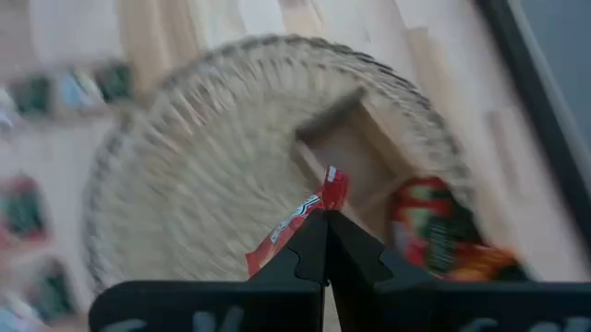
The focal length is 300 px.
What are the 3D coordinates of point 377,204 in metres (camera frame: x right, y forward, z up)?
(0.077, 0.286, -0.034)

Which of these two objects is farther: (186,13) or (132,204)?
(186,13)

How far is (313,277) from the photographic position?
0.06 meters

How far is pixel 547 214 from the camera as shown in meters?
0.31

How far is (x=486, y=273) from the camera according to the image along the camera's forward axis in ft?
0.71

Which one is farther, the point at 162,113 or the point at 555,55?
the point at 555,55

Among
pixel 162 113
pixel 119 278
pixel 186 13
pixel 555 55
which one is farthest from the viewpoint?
pixel 555 55

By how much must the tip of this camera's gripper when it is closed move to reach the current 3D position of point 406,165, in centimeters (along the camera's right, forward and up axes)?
(8.4, 14.8, 2.1)

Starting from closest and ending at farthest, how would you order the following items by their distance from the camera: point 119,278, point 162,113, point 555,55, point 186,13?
point 119,278, point 162,113, point 186,13, point 555,55

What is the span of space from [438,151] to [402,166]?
69 mm

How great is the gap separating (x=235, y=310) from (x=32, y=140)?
1.192ft

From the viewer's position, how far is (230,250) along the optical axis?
28.0 centimetres

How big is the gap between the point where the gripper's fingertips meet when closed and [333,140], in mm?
194

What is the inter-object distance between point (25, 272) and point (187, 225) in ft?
0.49

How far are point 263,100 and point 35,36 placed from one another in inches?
9.87

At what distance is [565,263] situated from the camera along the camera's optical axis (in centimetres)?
29.8

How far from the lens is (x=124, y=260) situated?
27.4cm

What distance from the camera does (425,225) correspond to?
0.23 metres

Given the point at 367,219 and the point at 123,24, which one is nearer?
the point at 367,219

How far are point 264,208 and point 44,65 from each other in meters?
0.27

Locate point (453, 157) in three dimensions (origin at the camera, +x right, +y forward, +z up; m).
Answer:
(0.162, 0.308, 0.012)

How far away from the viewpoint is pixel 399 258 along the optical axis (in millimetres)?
69

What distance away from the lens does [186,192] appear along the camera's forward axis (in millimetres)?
288

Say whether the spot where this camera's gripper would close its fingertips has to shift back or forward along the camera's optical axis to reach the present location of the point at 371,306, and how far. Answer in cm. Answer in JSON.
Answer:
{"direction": "back", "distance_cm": 5.1}

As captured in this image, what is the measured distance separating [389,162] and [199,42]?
0.23 metres

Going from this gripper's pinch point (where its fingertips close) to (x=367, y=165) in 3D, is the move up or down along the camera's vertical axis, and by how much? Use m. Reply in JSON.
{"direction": "up", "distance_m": 0.021}

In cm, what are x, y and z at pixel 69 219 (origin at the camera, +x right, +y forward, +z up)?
(-21.5, 28.1, -4.9)
